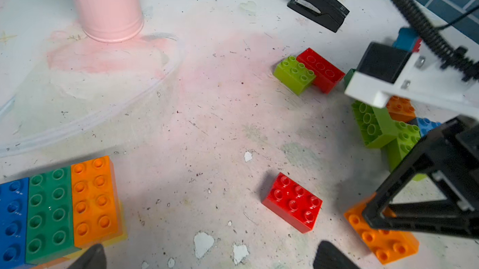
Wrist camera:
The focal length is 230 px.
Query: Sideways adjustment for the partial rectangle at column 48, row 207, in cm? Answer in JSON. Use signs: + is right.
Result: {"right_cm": -13.1}
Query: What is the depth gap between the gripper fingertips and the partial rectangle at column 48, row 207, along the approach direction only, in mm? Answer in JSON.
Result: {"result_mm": 71}
